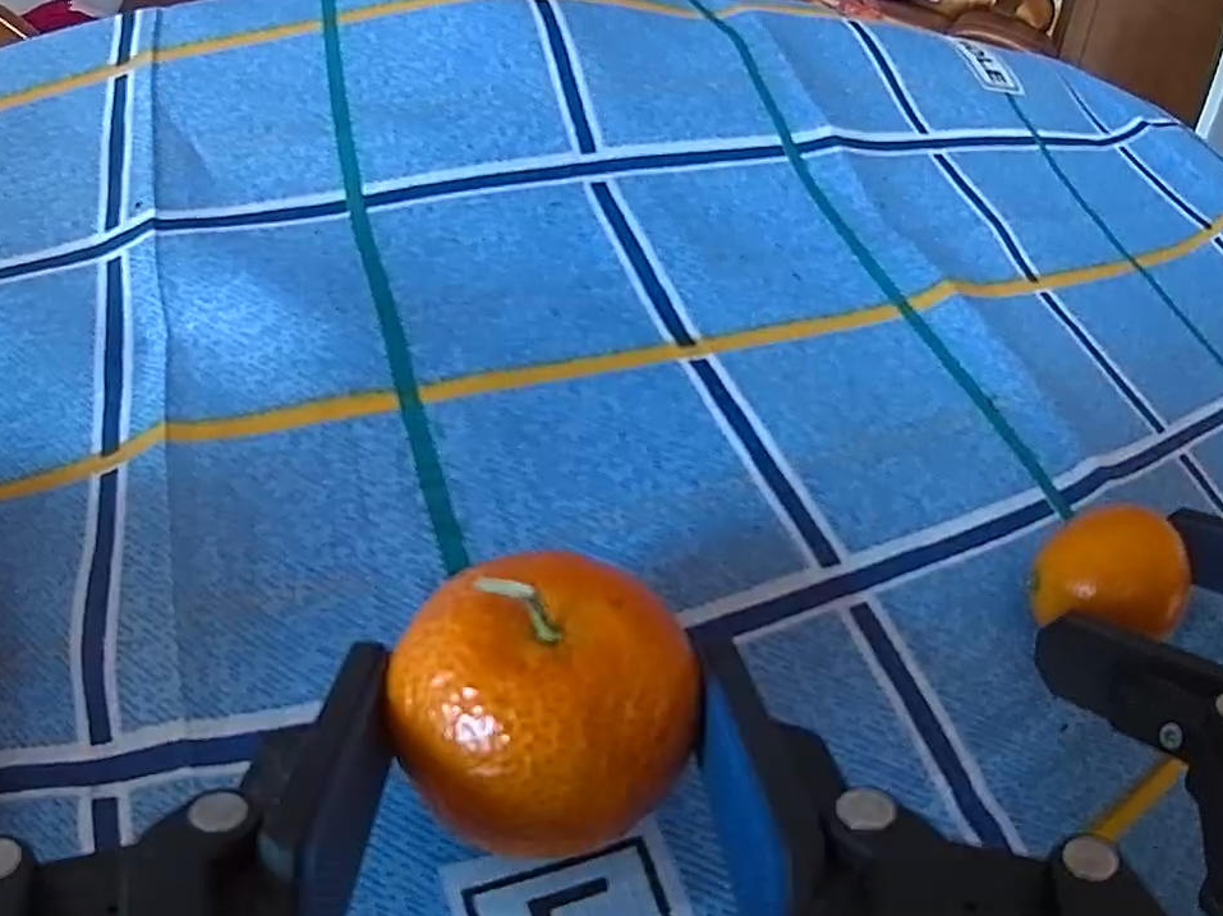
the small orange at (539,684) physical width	4.2 centimetres
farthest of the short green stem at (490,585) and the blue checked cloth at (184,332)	The blue checked cloth
